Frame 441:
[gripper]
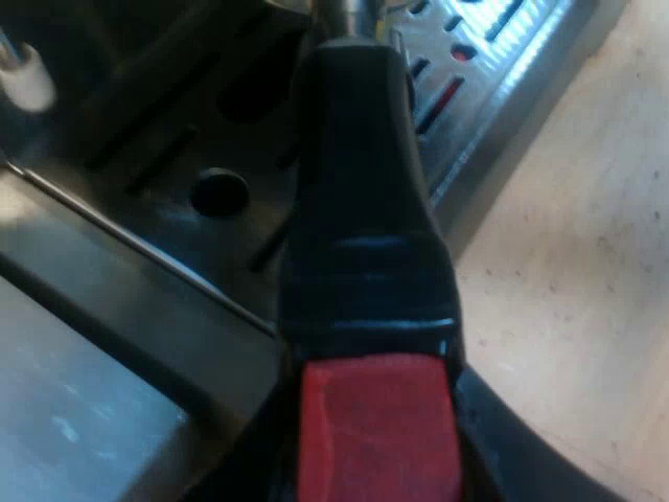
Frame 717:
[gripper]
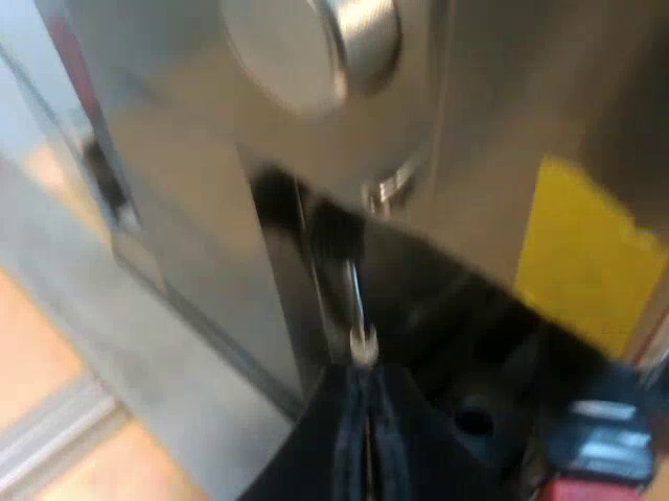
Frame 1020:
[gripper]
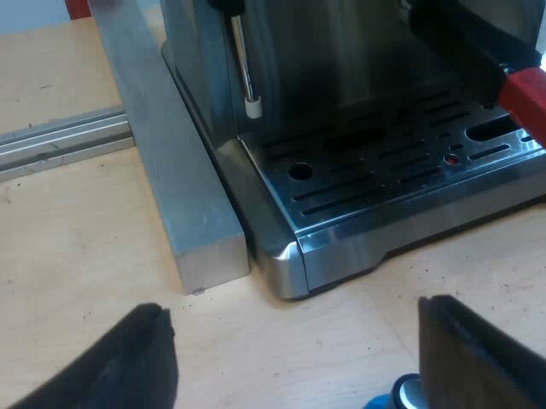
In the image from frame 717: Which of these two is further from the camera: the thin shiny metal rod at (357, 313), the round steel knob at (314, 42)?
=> The thin shiny metal rod
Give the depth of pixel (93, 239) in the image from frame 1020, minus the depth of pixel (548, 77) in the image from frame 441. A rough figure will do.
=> 17 centimeters
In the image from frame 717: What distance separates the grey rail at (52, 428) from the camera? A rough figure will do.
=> Approx. 34 centimeters
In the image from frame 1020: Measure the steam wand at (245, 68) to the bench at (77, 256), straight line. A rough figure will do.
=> Approx. 20 centimeters
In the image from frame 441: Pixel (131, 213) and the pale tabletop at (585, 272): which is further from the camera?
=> The pale tabletop at (585, 272)
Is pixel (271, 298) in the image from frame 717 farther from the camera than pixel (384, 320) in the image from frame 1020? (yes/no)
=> No
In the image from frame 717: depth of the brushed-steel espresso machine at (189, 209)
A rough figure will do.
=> Approx. 26 centimeters
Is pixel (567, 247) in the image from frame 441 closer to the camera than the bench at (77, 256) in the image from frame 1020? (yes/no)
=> Yes
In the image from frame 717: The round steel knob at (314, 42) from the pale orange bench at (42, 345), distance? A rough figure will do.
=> Approx. 35 centimeters
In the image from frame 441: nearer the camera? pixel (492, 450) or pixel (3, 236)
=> Pixel (492, 450)
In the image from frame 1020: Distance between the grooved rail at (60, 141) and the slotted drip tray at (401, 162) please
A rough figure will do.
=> Approx. 30 centimeters
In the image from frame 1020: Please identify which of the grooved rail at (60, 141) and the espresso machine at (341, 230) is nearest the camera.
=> The espresso machine
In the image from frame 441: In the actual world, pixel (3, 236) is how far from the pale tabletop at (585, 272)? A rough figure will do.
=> Approx. 22 centimeters
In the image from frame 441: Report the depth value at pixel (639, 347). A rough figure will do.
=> Approx. 26 centimeters
